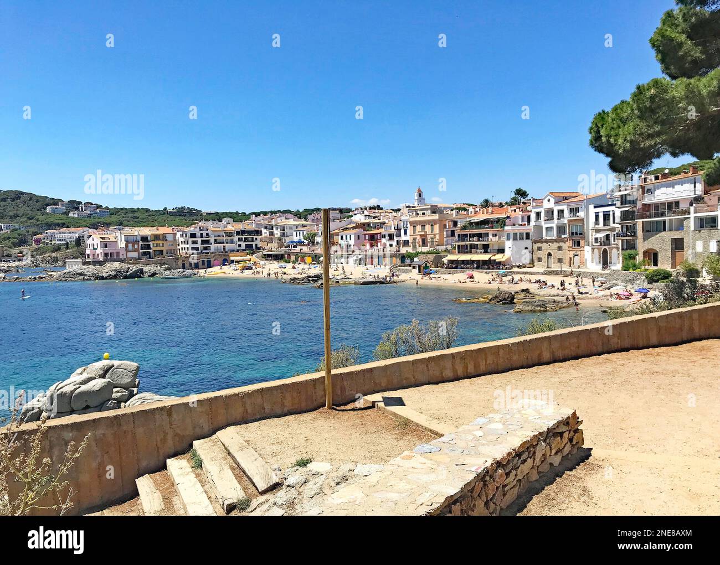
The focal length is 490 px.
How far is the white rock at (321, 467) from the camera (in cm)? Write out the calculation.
Opposite edges: (307, 467), (332, 468)
Physical span ≈ 33.2 cm
Span in the image = √((332 − 307)² + (468 − 467)²) = 25 px
Distance = focal length × physical span ÷ span in the image = 490 × 33.2 ÷ 25 = 650.7 cm
